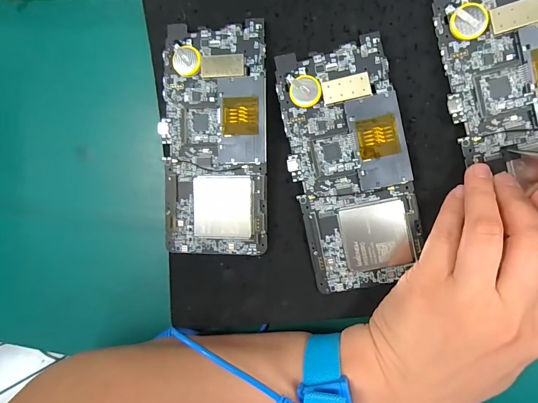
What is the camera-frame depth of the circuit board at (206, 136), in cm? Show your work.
Opposite edges: (211, 28), (211, 254)
Actual span across the line of sight ≈ 15.3 cm
Apparent span = 254 − 28 = 226 px
Focal length ≈ 320 px
Distance = focal length × actual span / apparent span = 320 × 15.3 / 226 = 21.7 cm
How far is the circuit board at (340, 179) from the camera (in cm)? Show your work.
Opposite edges: (325, 53), (375, 285)
Actual span across the line of sight ≈ 15.3 cm
Apparent span = √((375 − 325)² + (285 − 53)²) = 237 px
Distance = focal length × actual span / apparent span = 320 × 15.3 / 237 = 20.7 cm
